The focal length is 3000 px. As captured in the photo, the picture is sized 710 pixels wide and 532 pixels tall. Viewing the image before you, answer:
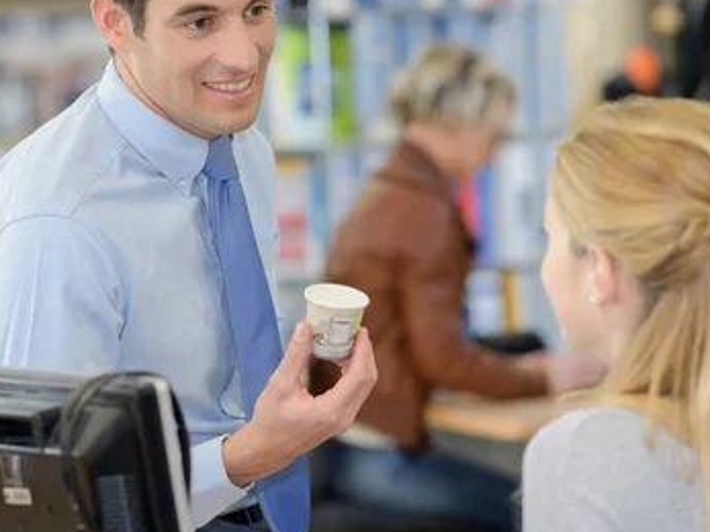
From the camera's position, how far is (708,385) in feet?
9.32

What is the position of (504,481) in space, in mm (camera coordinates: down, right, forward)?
(491, 340, 6828)

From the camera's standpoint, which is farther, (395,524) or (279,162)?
(279,162)

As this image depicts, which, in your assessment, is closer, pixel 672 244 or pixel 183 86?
pixel 672 244

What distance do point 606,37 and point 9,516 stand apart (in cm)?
1837

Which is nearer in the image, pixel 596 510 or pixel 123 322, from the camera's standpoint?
pixel 596 510

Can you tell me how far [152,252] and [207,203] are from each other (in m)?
0.18

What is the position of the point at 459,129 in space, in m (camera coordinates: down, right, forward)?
(-0.32, 0.25, 7.06)

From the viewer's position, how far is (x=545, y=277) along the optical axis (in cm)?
311

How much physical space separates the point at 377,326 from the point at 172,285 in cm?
335

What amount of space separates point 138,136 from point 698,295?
82 centimetres

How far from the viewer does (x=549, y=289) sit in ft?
10.2

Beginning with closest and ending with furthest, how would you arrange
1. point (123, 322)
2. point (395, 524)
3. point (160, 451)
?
point (160, 451)
point (123, 322)
point (395, 524)

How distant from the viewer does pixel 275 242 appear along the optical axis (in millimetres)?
3839

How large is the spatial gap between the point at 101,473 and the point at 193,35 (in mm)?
844

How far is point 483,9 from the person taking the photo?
999cm

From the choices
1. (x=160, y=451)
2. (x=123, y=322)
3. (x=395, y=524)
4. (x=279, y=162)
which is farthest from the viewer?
(x=279, y=162)

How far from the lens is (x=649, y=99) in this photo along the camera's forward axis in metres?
3.08

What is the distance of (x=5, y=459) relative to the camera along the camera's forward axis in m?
2.84

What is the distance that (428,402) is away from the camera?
6.89m

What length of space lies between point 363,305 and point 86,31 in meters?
21.6

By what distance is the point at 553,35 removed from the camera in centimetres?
1005

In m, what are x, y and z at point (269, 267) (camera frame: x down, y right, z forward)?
(0.00, -0.11, 3.73)
